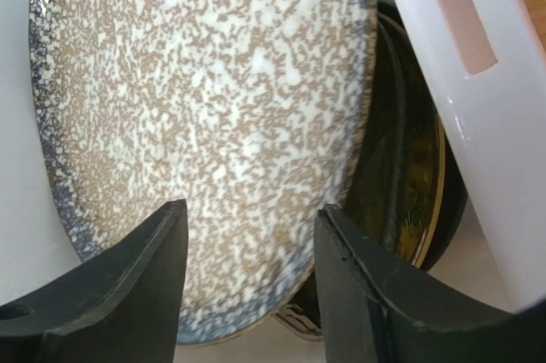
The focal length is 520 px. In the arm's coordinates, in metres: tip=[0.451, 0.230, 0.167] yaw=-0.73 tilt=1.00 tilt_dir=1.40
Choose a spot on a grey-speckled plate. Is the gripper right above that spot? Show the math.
Grey-speckled plate: pixel (203, 25)
Where the gripper would land: (331, 196)
Gap right in the picture ≈ -0.068 m
Gap up in the picture ≈ 0.068 m
Picture right, in the arm's axes = (cos(yaw), sin(yaw)) = (cos(-0.73), sin(-0.73)) = (0.745, -0.667)
Picture up, in the arm's axes = (-sin(yaw), cos(yaw)) = (0.667, 0.745)
Move = gap right × picture right + gap up × picture up = -0.068 × (0.745, -0.667) + 0.068 × (0.667, 0.745) = (-0.005, 0.096) m
New position = tip + move = (0.451, 0.230) + (-0.005, 0.096) = (0.446, 0.326) m
Length of the move = √((-0.005)² + 0.096²) = 0.096 m
Lined up (within 0.02 m)? 0.096 ≥ 0.02, so no
